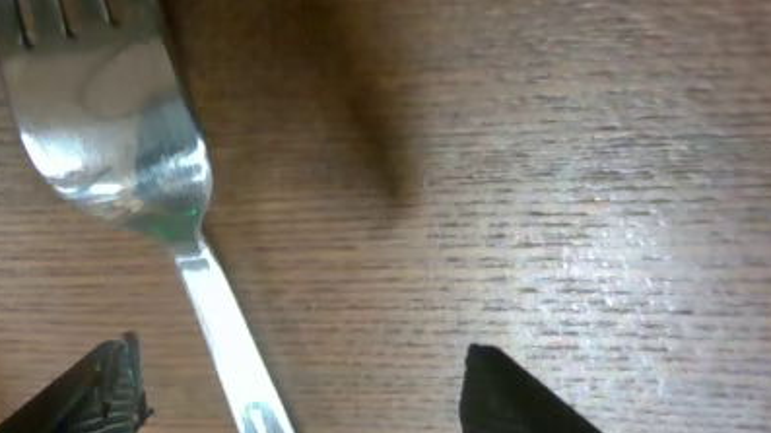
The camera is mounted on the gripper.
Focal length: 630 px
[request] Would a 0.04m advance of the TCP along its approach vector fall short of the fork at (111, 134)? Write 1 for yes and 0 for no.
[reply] 0
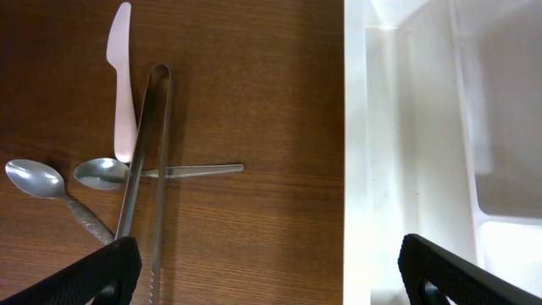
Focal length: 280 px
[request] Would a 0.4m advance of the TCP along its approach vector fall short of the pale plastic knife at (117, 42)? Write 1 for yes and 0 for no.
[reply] 0
